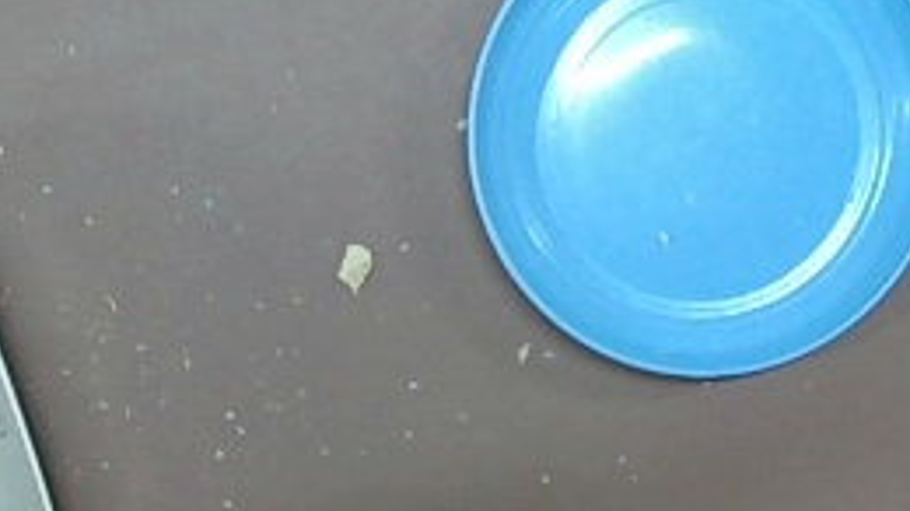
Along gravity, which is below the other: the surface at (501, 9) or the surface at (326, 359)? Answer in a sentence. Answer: The surface at (326, 359) is lower.
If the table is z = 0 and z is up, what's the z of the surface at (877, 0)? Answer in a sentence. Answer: It's 1.8 cm up.
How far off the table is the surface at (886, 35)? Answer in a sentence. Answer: It's 1.6 cm up.
